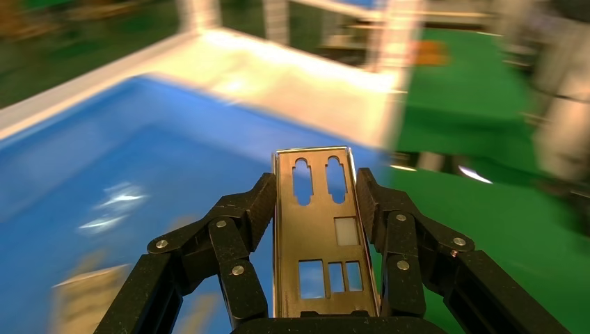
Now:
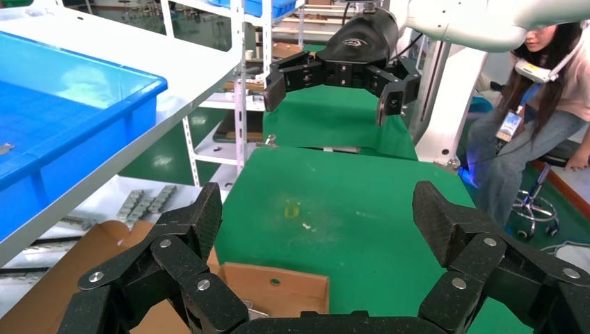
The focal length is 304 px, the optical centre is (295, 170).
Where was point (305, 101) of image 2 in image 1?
[419, 102]
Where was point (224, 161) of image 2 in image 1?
hidden
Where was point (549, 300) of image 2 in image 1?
on the gripper
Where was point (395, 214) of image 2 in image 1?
[566, 273]
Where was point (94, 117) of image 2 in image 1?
hidden
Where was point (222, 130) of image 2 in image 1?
hidden
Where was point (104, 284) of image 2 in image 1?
on the gripper
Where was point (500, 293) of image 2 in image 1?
on the gripper
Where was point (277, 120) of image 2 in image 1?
hidden
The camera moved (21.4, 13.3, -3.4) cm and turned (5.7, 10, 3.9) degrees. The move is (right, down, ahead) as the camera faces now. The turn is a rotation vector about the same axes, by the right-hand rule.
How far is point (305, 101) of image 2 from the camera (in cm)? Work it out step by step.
Same point in image 1: (419, 102)
Lens distortion: small
With the camera's turn undone = (419, 102) rotated by (-5.7, -10, -3.9) degrees = (356, 130)
Parallax in x = 356 - 305 = 51 px
Pixels from centre = 356 - 295 = 61 px
Depth = (focal length * move right - pixels from centre * move ahead) / parallax = (304 * 21.4 - 61 * (-3.4)) / 51 = (6505.6 - (-207.4)) / 51 = 6713 / 51 = 131.6 cm
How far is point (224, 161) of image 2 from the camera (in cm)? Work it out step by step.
Same point in image 1: hidden, so can't triangulate
Depth ~ 177.5 cm
